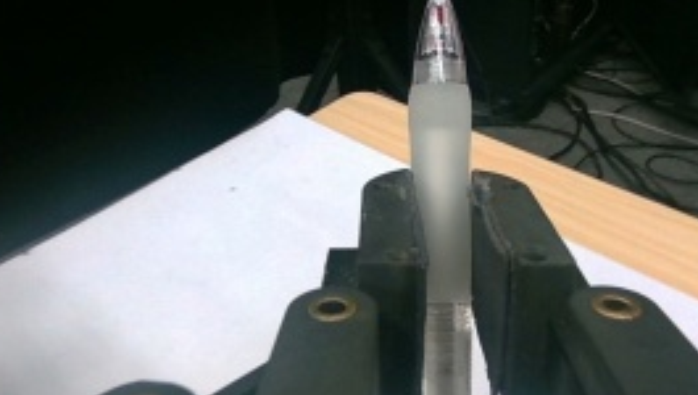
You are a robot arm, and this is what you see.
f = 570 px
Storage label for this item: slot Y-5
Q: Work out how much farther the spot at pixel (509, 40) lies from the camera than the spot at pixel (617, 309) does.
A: Around 144.2 cm.
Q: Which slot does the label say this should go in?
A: The label says it should go in slot Y-5.
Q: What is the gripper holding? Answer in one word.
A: Pen
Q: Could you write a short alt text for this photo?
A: A dark robotic gripper holds a translucent pen upright above a white surface with a wooden edge behind it.
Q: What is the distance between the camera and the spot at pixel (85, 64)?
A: Around 56.0 cm.
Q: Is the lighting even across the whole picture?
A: No, the white surface is brightly lit while the background, especially at the upper left, is very dark.
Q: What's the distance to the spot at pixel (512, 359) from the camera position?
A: Around 7.7 cm.
